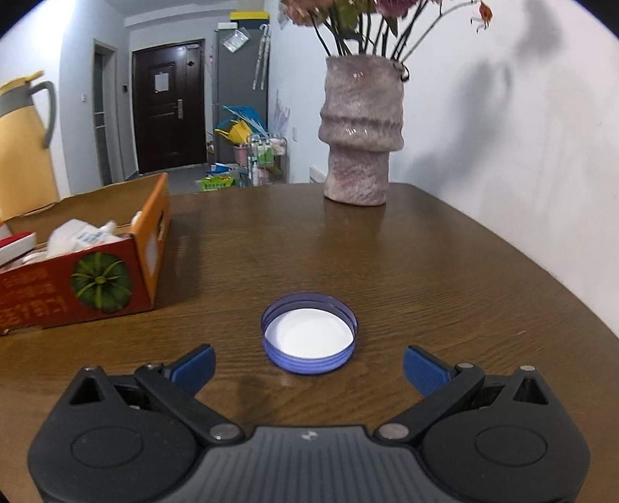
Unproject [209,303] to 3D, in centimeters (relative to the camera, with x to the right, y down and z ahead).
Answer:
(-8.6, 2.0, 23.4)

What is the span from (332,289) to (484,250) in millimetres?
238

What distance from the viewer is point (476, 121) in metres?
0.389

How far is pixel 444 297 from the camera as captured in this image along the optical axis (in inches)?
9.95

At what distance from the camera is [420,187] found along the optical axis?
1.945 ft

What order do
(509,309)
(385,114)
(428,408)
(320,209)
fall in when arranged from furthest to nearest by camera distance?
(320,209)
(385,114)
(509,309)
(428,408)

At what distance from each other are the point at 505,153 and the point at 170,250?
1.650ft

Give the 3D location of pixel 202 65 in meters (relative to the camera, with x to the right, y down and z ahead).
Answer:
(-1.644, -3.245, 3.234)

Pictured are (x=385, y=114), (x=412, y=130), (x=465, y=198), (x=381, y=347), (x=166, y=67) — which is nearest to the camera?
(x=381, y=347)

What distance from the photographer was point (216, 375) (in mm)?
174

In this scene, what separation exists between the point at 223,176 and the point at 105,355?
2.612 metres

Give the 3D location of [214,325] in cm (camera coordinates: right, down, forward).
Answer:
(-7.4, 3.6, 21.3)

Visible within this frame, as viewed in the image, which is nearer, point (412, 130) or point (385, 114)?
point (385, 114)

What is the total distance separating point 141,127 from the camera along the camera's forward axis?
11.355ft

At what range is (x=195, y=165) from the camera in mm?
4090

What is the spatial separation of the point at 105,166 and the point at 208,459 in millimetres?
4156

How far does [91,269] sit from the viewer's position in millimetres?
177

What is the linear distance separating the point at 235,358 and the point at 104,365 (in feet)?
0.341

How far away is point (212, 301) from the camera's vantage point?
237 mm

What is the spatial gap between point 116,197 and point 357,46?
0.423 meters

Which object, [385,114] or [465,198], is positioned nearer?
[385,114]

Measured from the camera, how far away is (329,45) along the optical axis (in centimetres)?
93.2

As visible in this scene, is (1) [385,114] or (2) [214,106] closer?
(1) [385,114]
